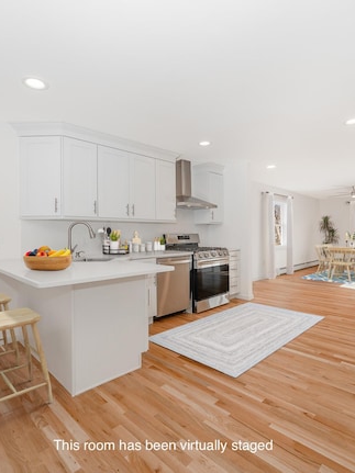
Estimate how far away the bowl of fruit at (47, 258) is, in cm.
204.3
